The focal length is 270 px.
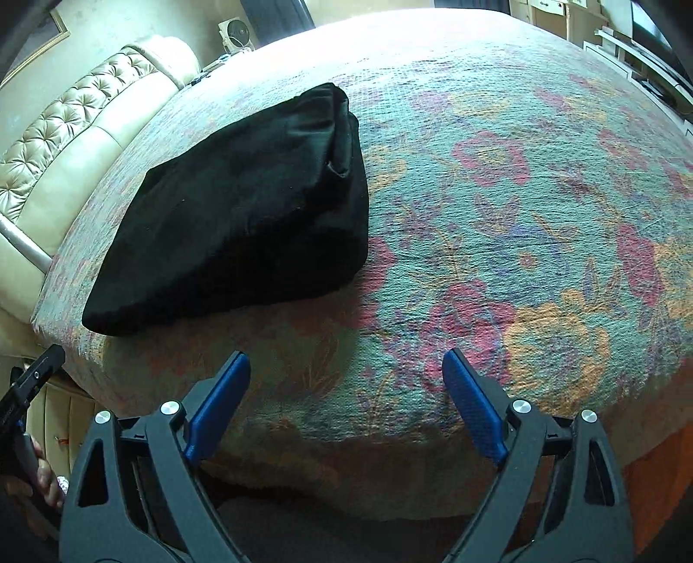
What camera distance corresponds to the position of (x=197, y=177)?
20.7 centimetres

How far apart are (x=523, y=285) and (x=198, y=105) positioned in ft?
3.08

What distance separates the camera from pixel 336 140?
0.17 m

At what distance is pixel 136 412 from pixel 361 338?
0.698 ft

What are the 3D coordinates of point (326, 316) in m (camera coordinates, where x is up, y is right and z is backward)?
(-0.021, -0.012, -0.153)

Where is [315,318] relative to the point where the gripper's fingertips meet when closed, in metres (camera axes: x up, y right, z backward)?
(0.014, -0.019, -0.025)

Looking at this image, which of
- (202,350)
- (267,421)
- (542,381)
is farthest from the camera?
(202,350)

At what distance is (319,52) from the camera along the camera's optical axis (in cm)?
52.2

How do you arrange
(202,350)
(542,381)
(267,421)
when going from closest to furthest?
(542,381)
(267,421)
(202,350)

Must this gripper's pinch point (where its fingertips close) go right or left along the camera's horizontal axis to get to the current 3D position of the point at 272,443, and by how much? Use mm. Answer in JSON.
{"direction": "left", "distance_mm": 44}

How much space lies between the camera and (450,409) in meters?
0.11

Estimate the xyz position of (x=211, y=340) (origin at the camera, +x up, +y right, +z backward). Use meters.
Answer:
(-0.043, -0.097, -0.170)

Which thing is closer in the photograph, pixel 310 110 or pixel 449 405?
pixel 449 405

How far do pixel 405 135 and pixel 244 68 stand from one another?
96.6 centimetres

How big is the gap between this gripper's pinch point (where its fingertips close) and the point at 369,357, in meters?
0.01

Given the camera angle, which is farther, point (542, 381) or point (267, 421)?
point (267, 421)

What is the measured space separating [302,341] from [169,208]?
7.21 inches

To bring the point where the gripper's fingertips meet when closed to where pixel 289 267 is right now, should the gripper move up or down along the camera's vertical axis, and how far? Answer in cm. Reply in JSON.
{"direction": "up", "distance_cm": 4.3}

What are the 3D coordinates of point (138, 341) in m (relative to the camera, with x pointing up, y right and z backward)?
(-0.059, -0.202, -0.193)

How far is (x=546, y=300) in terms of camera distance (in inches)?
4.49

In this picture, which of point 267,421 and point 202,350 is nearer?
point 267,421

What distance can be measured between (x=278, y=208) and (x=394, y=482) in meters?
0.16

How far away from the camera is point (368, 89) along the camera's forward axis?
0.30 meters

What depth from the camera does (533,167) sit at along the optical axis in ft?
0.52

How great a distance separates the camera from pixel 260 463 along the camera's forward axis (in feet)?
0.41

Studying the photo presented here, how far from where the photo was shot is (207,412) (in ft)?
0.23

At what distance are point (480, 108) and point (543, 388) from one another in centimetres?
26.9
